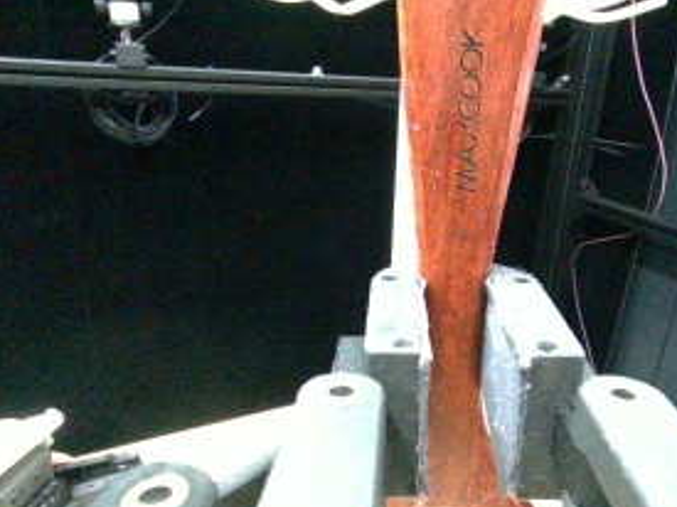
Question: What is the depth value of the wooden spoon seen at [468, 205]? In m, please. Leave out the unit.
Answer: 0.08

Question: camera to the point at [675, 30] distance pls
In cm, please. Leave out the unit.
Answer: 108

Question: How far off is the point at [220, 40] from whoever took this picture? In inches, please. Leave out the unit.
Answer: 40

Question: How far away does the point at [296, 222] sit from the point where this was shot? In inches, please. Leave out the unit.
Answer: 46

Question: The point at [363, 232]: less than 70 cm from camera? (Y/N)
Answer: N.

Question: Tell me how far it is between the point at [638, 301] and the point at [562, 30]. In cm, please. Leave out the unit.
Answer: 68

